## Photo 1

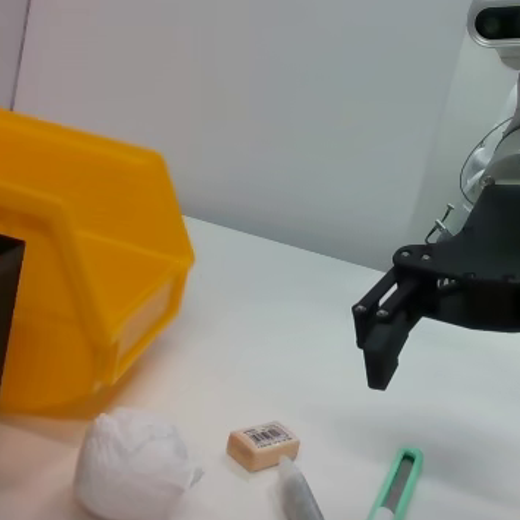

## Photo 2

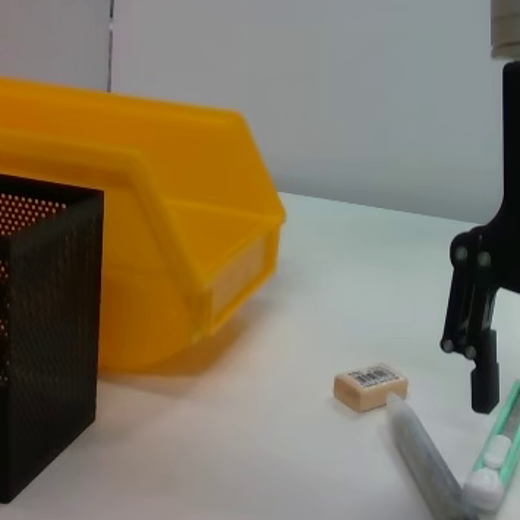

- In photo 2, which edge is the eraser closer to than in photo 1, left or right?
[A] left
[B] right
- [B] right
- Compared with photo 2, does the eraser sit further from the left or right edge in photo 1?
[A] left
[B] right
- [B] right
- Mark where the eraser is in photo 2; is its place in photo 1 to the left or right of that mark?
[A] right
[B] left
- [B] left
